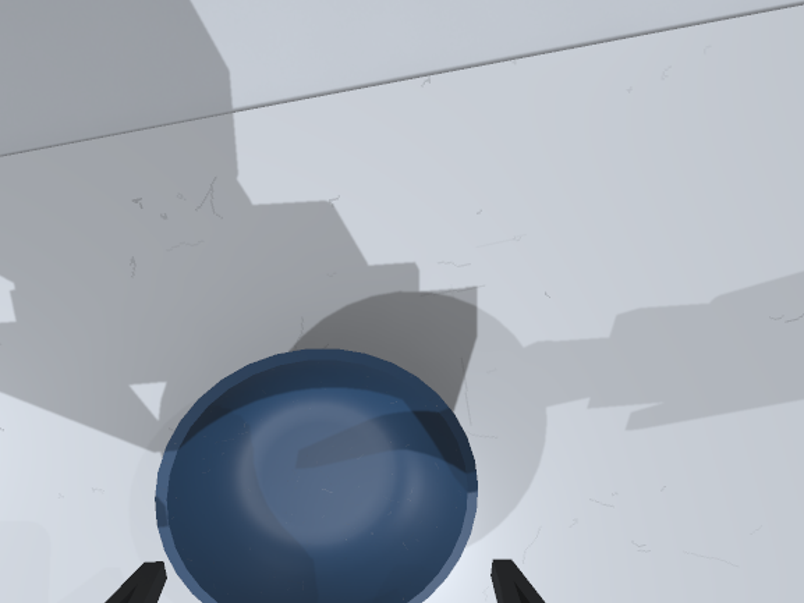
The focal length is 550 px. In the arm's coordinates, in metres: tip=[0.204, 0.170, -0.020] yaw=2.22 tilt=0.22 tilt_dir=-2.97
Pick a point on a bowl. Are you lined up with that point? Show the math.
Bowl: at (317, 495)
Where the gripper would land: (325, 501)
Offset right in the picture ≈ -0.002 m
Offset up in the picture ≈ 0.002 m
Picture right, in the arm's axes = (cos(yaw), sin(yaw)) = (cos(2.22), sin(2.22)) = (-0.605, 0.797)
Picture up, in the arm's axes = (-sin(yaw), cos(yaw)) = (-0.797, -0.605)
Move = offset right * picture right + offset up * picture up = -0.002 * (-0.605, 0.797) + 0.002 * (-0.797, -0.605) = (0.000, -0.003) m
Goal = tip + move = (0.204, 0.170) + (0.000, -0.003) = (0.204, 0.167) m
Length of the move = sqrt(0.000^2 + (-0.003)^2) = 0.003 m
Lined up (within 0.02 m)? 0.003 < 0.02, so yes
